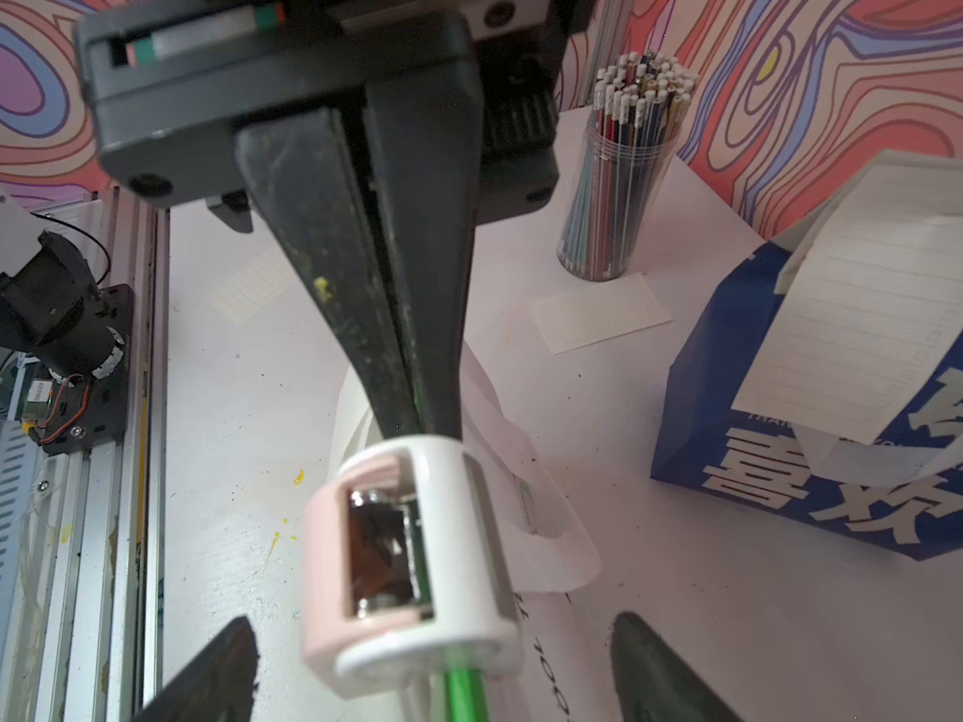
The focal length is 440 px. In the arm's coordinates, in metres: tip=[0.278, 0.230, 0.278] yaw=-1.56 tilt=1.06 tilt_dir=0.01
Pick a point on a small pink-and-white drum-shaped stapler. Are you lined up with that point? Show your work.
Small pink-and-white drum-shaped stapler: pixel (414, 573)
Going straight down, the gripper lands at: (441, 639)
Gap right in the image: about -0.005 m
Gap up in the image: about 0.007 m
Image right, in the arm's axes = (cos(yaw), sin(yaw)) = (cos(-1.56), sin(-1.56)) = (0.011, -1.000)
Image up, in the arm's axes = (-sin(yaw), cos(yaw)) = (1.000, 0.011)
Move = gap right * image right + gap up * image up = -0.005 * (0.011, -1.000) + 0.007 * (1.000, 0.011) = (0.007, 0.005) m
Target = tip + move = (0.278, 0.230) + (0.007, 0.005) = (0.285, 0.235) m
Length of the move = sqrt(0.007^2 + 0.005^2) = 0.009 m
Lined up (within 0.02 m)? 0.009 < 0.02, so yes
